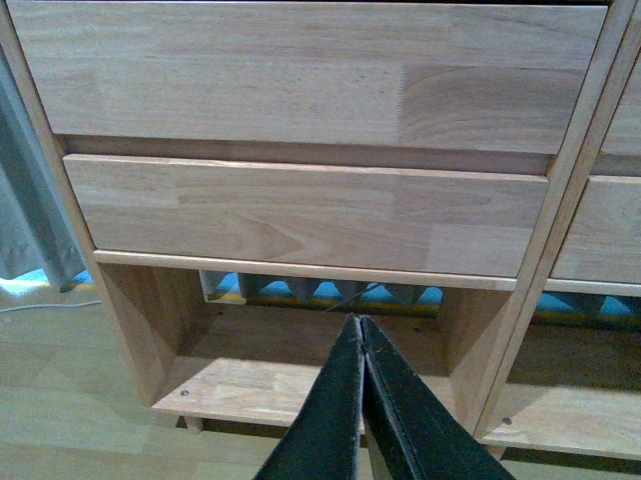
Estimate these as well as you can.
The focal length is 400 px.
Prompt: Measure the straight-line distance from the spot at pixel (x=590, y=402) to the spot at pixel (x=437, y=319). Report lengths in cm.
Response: Around 32.1 centimetres

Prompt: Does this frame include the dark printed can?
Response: No

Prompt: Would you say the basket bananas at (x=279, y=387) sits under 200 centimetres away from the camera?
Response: Not in view

